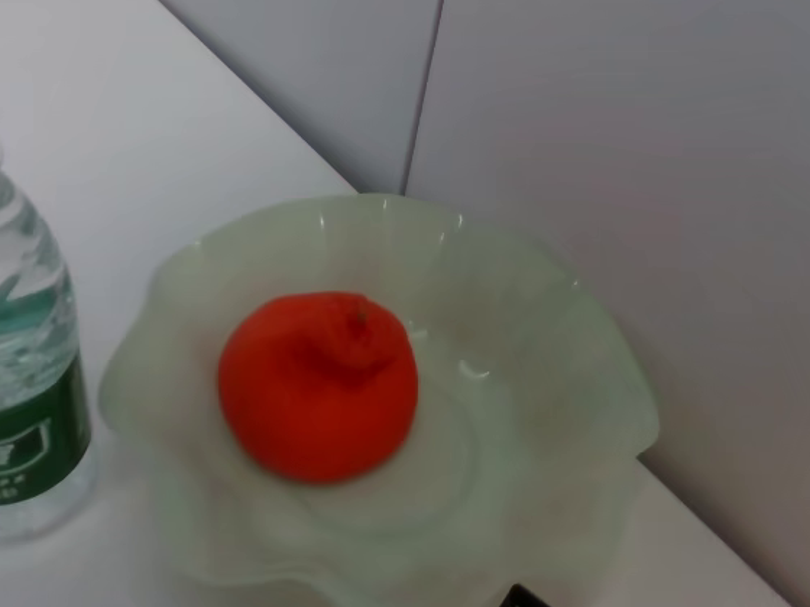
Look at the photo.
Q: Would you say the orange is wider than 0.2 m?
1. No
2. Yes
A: 1
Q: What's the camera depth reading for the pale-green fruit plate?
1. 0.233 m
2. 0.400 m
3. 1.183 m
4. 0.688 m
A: 2
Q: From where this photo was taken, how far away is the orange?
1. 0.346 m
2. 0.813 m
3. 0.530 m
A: 1
